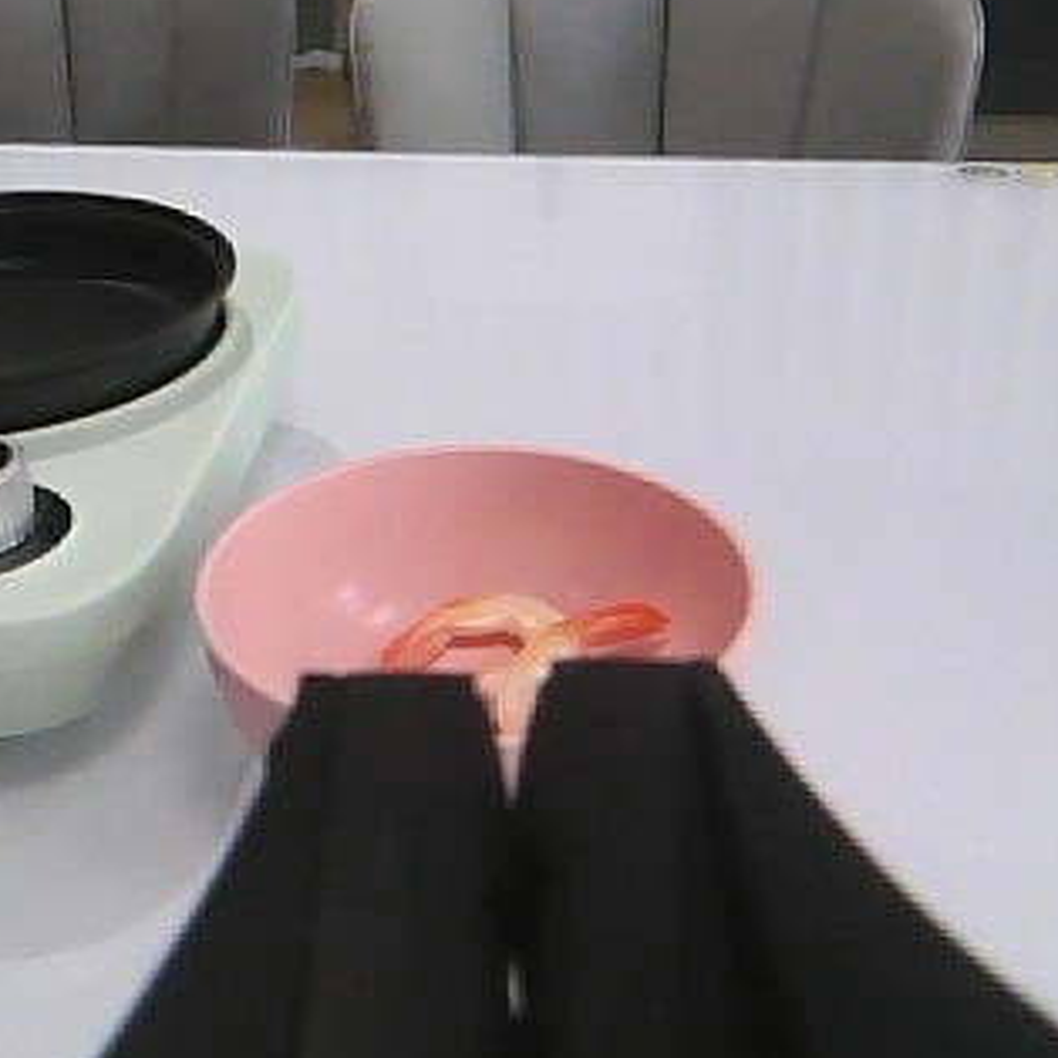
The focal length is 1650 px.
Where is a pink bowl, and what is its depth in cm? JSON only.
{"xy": [352, 554], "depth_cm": 43.7}
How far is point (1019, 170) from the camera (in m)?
0.878
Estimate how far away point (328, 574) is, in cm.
43.1
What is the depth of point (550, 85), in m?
1.350
